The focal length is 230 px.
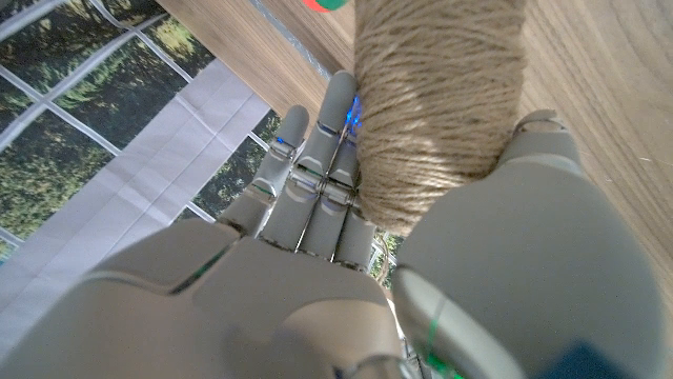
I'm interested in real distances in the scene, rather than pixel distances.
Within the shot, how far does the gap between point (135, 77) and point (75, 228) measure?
292 millimetres

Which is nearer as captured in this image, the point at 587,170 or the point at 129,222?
the point at 587,170

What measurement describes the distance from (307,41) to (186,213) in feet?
1.324

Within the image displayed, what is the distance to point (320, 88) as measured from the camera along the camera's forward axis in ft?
1.316

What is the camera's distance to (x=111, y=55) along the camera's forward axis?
46.2cm

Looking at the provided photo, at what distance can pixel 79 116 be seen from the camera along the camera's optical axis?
442mm

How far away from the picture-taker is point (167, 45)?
0.506 m

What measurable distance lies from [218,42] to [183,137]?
198mm

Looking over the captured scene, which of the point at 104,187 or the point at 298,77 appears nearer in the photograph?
the point at 298,77

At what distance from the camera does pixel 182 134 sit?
510mm

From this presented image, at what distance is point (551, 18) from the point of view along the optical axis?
0.171 metres

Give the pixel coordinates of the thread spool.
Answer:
(436, 100)

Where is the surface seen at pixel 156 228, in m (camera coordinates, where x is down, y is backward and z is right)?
(0.059, -0.477, -0.377)

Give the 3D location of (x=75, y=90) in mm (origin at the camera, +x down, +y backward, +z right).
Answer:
(-186, -440, -499)

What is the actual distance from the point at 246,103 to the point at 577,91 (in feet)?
1.894

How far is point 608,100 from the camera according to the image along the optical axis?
0.188 meters

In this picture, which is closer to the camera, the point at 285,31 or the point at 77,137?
the point at 285,31

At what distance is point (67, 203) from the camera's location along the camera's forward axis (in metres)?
0.433
